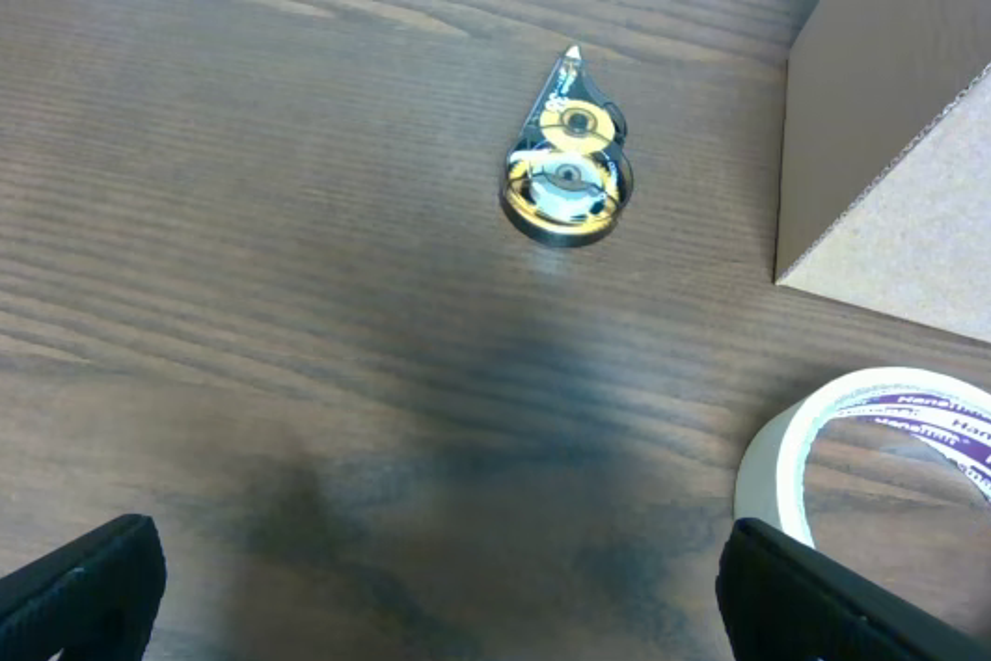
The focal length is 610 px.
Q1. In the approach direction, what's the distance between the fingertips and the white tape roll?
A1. ~3.1 in

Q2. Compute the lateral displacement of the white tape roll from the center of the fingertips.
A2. Right: 5.6 in

